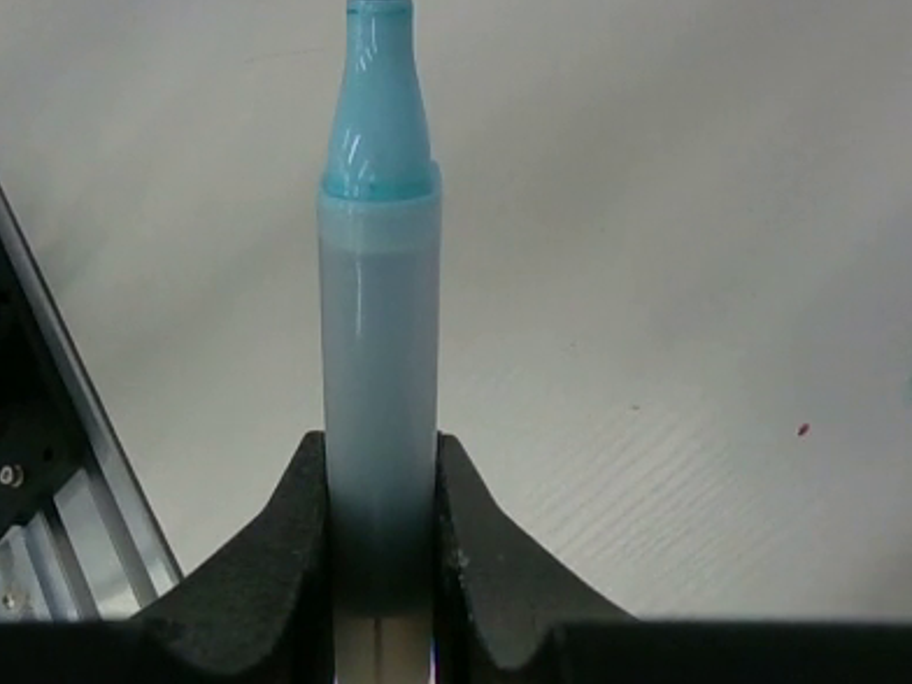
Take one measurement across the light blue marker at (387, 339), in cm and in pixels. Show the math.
Real span ≈ 1.3 cm
Edges: (322, 339), (436, 339)
Apparent span = 436 - 322 = 114 px
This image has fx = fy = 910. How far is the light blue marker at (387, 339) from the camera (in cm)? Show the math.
Depth = focal length · real span / apparent span = 910 · 1.3 / 114 = 10.4 cm
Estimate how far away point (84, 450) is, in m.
0.400
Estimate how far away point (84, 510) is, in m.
0.392
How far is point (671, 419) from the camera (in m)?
0.277
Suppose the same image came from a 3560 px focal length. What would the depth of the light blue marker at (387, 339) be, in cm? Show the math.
Depth = focal length · real span / apparent span = 3560 · 1.3 / 114 = 40.6 cm
